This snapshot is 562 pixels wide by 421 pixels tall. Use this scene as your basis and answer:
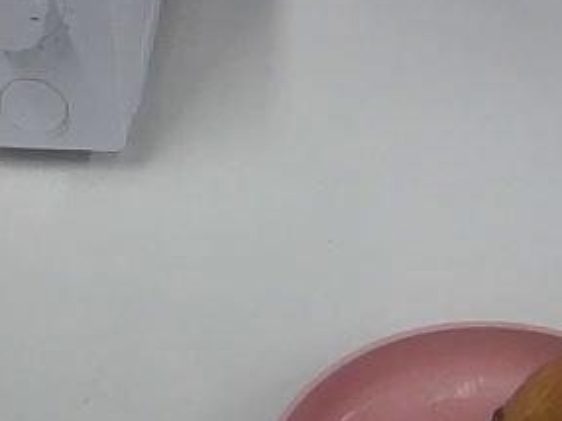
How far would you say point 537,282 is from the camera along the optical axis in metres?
0.48

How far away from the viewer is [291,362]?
1.429ft

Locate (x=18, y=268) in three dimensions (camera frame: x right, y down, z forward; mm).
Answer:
(-129, 28, 474)

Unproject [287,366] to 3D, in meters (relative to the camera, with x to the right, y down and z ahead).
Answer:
(0.003, 0.069, 0.435)

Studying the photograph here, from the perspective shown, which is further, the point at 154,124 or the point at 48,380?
the point at 154,124

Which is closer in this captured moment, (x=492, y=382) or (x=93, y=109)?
(x=492, y=382)

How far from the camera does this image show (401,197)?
0.52m

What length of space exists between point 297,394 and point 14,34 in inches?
8.44

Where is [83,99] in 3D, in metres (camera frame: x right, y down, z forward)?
(-0.101, -0.057, 0.500)

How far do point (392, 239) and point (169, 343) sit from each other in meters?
0.13

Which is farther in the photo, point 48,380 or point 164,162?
point 164,162

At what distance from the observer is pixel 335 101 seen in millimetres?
575

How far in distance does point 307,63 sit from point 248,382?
9.45 inches

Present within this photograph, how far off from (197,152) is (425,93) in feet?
0.46

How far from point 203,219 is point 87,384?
4.52 inches

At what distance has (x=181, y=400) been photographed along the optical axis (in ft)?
1.38

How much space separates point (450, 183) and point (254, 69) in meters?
0.14

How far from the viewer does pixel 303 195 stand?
0.52m

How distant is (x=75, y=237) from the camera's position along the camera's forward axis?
490mm

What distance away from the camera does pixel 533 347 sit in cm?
42.4

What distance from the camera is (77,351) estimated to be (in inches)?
17.24
